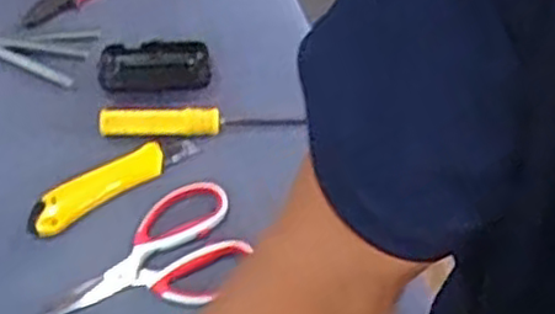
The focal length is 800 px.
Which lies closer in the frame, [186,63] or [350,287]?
[350,287]

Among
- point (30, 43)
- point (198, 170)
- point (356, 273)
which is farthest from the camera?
point (30, 43)

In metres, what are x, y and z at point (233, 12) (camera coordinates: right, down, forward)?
(-0.046, -0.150, 0.828)

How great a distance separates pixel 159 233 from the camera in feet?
2.356

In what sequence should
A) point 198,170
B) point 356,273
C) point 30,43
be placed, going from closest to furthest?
1. point 356,273
2. point 198,170
3. point 30,43

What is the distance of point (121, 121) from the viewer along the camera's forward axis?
752 millimetres

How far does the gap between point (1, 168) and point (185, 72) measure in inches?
7.81

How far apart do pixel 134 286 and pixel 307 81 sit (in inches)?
15.40

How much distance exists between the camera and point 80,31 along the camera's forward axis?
82.6cm

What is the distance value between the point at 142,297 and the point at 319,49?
39.9 cm

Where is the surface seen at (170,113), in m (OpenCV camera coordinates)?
(-0.103, -0.041, 0.762)

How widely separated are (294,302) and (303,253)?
0.068 ft

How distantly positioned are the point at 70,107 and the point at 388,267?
1.691ft

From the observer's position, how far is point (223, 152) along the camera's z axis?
752mm

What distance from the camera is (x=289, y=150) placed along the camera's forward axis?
741 millimetres

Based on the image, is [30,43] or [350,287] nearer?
[350,287]

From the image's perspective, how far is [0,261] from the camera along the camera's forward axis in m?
0.711

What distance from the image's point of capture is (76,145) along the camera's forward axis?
75.5 cm

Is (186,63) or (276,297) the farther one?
(186,63)

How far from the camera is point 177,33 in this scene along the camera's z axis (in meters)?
0.812

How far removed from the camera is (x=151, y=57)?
80.0 cm

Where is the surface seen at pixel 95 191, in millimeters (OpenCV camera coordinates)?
(-168, 32, 731)

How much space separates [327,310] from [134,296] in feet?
1.316
